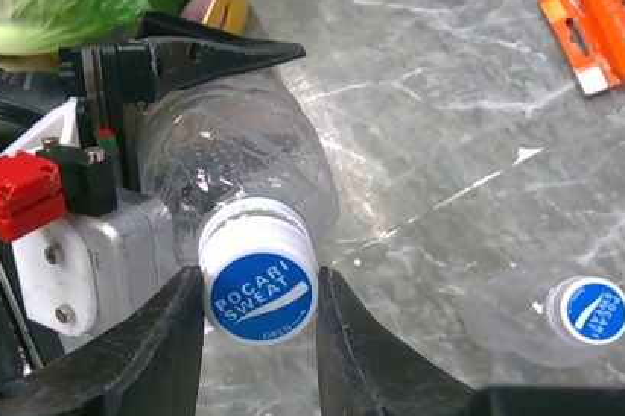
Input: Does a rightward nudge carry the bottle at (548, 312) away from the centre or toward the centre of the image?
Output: Away from the centre.
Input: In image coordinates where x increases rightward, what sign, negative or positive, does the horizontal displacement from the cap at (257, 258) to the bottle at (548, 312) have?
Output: Positive.
